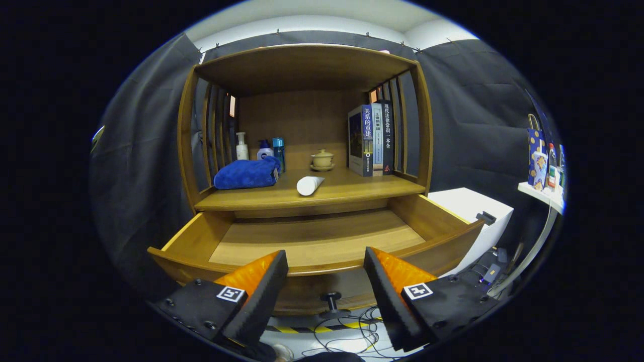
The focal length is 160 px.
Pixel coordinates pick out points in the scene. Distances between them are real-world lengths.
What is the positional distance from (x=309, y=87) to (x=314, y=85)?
3.5 centimetres

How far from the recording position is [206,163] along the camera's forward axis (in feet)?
1.137

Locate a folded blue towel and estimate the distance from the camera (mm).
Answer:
[247,173], 392 mm

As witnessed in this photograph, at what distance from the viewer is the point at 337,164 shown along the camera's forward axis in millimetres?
720

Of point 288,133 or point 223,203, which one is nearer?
point 223,203

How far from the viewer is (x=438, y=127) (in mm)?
1194

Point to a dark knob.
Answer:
[331,300]

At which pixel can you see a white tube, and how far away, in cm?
(309,185), 33.4 cm

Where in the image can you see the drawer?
[322, 236]

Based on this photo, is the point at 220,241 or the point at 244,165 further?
the point at 244,165

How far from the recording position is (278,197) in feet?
1.111

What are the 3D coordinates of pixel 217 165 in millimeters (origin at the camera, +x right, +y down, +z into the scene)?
(-319, -75, 402)

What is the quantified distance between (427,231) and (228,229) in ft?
1.789

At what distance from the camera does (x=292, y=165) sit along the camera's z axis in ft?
2.234

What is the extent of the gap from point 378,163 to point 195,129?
1133 mm

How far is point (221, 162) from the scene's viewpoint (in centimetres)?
42.4

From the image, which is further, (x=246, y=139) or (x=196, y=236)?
(x=246, y=139)

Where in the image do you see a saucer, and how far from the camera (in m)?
(323,169), 0.589 m

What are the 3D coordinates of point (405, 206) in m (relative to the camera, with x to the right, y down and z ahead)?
(0.231, 0.063, 0.443)

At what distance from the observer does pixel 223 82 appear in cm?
32.1

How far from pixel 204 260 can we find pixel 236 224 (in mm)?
210

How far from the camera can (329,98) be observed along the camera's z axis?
2.022 ft

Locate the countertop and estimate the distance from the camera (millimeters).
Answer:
(352, 188), 391 millimeters
